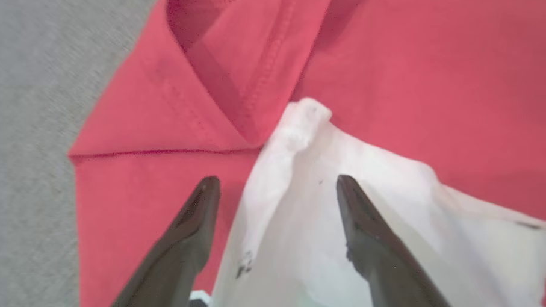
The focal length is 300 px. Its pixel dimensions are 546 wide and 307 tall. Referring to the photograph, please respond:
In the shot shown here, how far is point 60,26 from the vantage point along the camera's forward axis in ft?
0.487

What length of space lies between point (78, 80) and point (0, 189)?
0.206ft

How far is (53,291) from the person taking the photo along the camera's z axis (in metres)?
0.126

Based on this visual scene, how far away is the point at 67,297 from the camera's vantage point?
0.126m

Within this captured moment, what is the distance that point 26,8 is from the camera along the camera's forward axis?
15.3cm

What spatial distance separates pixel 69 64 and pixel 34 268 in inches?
3.81

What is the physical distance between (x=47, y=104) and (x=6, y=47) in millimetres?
43

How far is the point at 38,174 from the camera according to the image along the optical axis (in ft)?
0.443

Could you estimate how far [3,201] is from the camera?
13.4 cm

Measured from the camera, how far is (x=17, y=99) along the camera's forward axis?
0.467 feet

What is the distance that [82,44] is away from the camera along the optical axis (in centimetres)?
14.5

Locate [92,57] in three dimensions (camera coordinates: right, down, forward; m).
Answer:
(-0.088, -0.047, 0.143)

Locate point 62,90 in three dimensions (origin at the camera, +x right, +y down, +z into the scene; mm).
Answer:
(-102, -30, 142)

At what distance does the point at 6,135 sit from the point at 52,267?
0.068m

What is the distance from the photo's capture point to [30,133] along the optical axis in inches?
5.45

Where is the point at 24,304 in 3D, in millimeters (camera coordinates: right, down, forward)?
(-111, 68, 126)

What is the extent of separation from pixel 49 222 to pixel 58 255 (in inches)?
0.62
